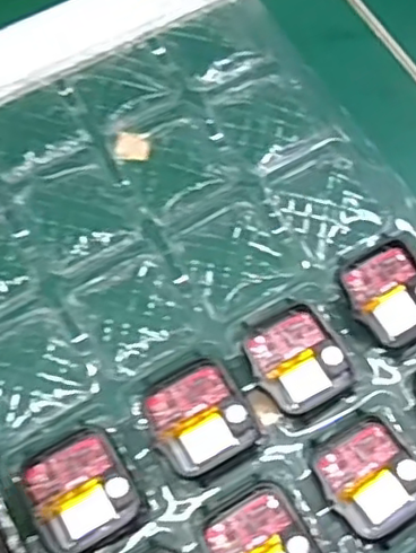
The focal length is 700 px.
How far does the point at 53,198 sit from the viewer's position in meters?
0.335

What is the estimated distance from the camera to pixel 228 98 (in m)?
0.347

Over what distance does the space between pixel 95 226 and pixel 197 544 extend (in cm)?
14.7

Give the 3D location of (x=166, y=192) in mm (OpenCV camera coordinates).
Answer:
(-18, -38, 329)

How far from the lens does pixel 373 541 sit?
0.253 meters

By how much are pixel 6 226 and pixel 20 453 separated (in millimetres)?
104

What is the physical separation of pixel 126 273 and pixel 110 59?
0.387ft

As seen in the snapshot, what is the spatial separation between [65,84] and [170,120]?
0.182 feet

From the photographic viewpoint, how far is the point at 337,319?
0.299 metres

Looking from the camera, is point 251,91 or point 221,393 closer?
point 221,393

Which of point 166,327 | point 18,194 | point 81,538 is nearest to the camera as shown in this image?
point 81,538

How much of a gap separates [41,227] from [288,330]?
0.123 metres

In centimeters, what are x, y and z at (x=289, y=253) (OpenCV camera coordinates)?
(3.7, -1.0, 31.0)

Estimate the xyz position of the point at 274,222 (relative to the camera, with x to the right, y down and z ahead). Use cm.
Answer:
(3.0, -2.4, 31.7)

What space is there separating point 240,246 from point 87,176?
8.0 centimetres

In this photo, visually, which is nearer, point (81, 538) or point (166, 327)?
point (81, 538)

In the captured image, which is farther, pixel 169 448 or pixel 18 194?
pixel 18 194

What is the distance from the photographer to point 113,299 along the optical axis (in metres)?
0.311

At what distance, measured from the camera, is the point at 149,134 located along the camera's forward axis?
347 millimetres

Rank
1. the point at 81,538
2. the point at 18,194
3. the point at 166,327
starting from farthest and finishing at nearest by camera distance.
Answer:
the point at 18,194 → the point at 166,327 → the point at 81,538

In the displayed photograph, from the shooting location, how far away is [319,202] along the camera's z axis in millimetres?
318

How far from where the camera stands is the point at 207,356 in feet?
0.942

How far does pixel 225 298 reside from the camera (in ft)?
0.998
